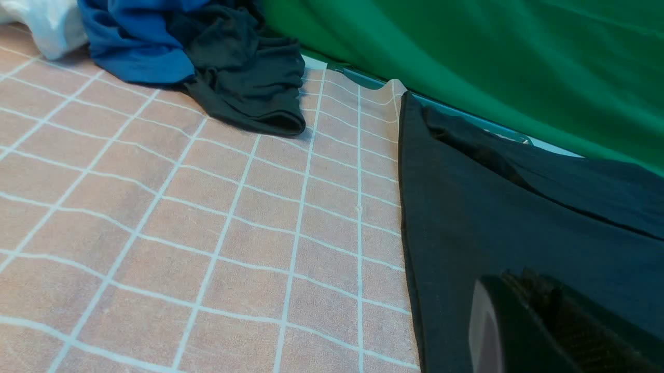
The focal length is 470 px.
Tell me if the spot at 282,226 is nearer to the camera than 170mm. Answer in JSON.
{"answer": false}
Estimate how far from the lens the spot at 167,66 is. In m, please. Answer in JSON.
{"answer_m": 0.410}
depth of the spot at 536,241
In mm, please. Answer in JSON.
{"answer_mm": 429}
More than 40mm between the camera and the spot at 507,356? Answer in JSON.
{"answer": true}
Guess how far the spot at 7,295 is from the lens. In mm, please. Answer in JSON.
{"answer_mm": 218}
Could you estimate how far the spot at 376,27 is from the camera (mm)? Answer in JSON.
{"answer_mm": 587}
